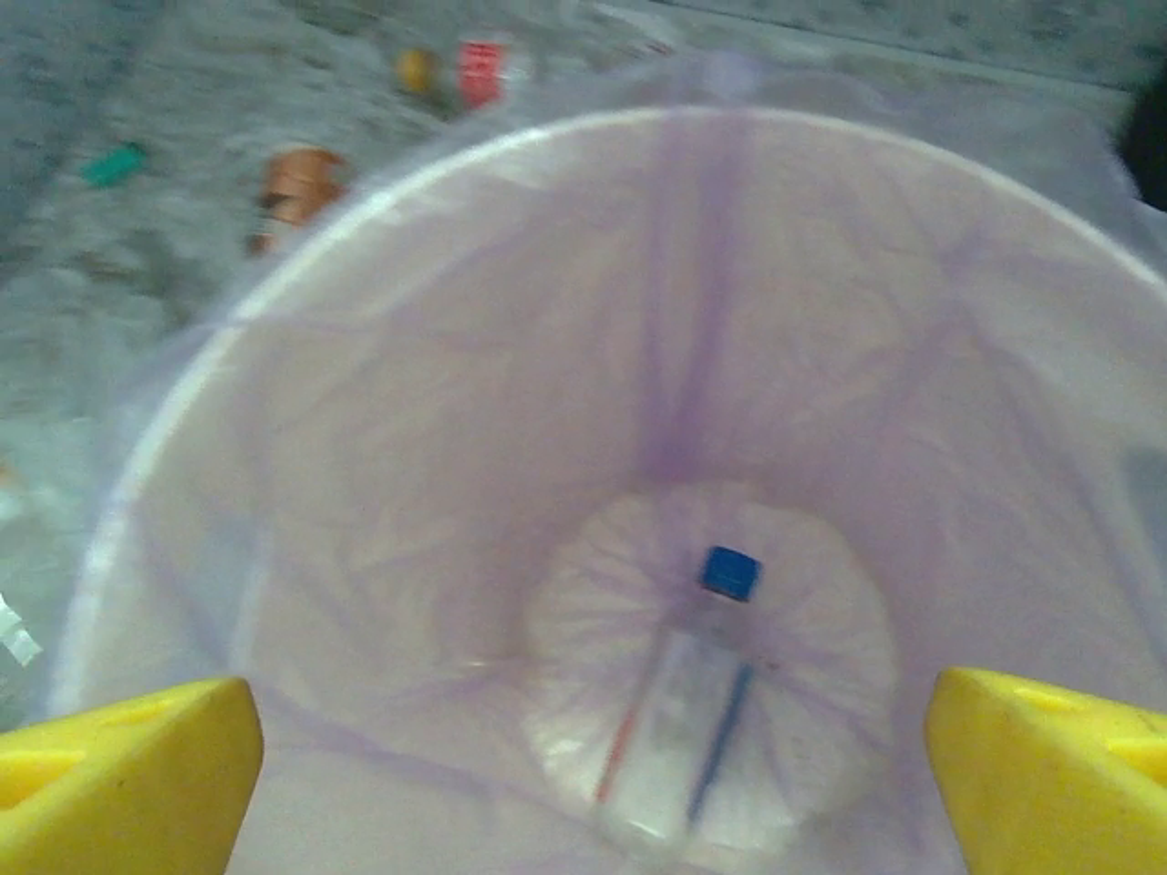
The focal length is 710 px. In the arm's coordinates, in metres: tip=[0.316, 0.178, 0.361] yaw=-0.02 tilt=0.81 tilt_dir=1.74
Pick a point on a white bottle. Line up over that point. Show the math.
White bottle: at (675, 737)
Spot straight below the gripper: (713, 699)
Error right in the picture ≈ -0.023 m
Error up in the picture ≈ -0.020 m
Picture right, in the arm's axes = (cos(yaw), sin(yaw)) = (cos(-0.02), sin(-0.02)) = (1.000, -0.020)
Picture up, in the arm's axes = (-sin(yaw), cos(yaw)) = (0.020, 1.000)
Move = error right × picture right + error up × picture up = -0.023 × (1.000, -0.020) + (-0.020) × (0.020, 1.000) = (-0.023, -0.020) m
New position = tip + move = (0.316, 0.178) + (-0.023, -0.020) = (0.293, 0.158) m
Length of the move = √((-0.023)² + (-0.020)²) = 0.030 m
Lined up to begin with (within 0.02 m)? 0.030 ≥ 0.02, so no
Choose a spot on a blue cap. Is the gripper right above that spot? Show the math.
Blue cap: at (732, 575)
Spot straight below the gripper: (713, 699)
Error right in the picture ≈ 0.017 m
Error up in the picture ≈ 0.063 m
Picture right, in the arm's axes = (cos(yaw), sin(yaw)) = (cos(-0.02), sin(-0.02)) = (1.000, -0.020)
Picture up, in the arm's axes = (-sin(yaw), cos(yaw)) = (0.020, 1.000)
Move = error right × picture right + error up × picture up = 0.017 × (1.000, -0.020) + 0.063 × (0.020, 1.000) = (0.018, 0.063) m
New position = tip + move = (0.316, 0.178) + (0.018, 0.063) = (0.334, 0.241) m
Length of the move = √(0.018² + 0.063²) = 0.066 m
Lined up (within 0.02 m)? 0.066 ≥ 0.02, so no
